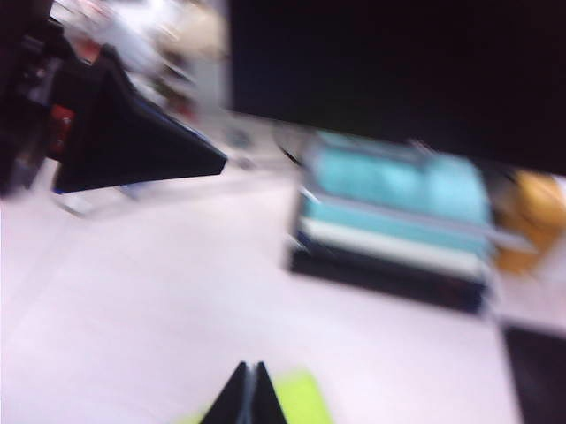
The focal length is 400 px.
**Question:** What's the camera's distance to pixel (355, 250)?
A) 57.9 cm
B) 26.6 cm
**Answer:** A)

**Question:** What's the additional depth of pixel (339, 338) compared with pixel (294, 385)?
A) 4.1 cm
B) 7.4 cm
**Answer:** B)

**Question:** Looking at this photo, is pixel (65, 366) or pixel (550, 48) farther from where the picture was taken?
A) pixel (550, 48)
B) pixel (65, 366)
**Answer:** B)

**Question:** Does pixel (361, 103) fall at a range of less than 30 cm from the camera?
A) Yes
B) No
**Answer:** B)

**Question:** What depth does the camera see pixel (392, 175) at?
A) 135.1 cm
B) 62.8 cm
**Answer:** B)

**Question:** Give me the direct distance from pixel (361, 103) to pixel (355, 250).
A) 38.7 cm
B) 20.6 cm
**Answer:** B)

